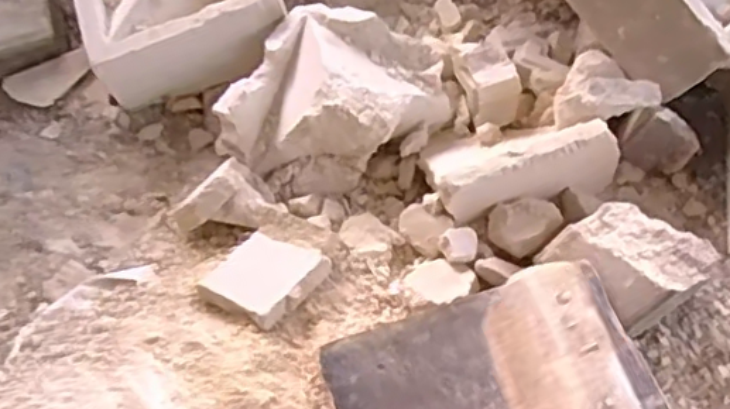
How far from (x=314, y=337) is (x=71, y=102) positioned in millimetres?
400

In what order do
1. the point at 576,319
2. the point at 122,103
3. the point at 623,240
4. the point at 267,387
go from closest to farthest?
the point at 576,319 < the point at 267,387 < the point at 623,240 < the point at 122,103

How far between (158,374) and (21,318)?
19.3 cm

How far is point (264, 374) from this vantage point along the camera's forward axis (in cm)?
61.4

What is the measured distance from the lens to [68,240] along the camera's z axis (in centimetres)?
77.9

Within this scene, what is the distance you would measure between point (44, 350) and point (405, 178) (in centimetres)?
36.5

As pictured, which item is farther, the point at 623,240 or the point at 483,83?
the point at 483,83

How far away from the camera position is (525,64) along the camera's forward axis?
2.680ft

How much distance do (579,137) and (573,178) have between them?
2.00 inches

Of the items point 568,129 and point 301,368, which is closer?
point 301,368

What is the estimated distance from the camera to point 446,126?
819mm

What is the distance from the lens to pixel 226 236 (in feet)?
2.495

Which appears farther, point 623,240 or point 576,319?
point 623,240

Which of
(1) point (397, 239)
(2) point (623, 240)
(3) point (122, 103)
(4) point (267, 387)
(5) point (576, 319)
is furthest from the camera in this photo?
(3) point (122, 103)

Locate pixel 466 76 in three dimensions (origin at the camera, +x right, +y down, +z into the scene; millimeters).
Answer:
(103, -128, 806)

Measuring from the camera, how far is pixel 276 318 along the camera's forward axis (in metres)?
0.651

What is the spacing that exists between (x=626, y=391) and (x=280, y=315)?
28.8cm

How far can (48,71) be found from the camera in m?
0.874

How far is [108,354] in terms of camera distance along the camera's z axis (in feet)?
2.185

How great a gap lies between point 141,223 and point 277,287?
0.639ft

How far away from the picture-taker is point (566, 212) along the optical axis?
30.38 inches

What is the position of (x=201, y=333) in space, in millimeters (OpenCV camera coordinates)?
(-132, 104, 651)

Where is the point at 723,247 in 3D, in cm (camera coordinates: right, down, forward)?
(34.3, 4.1, 74.9)
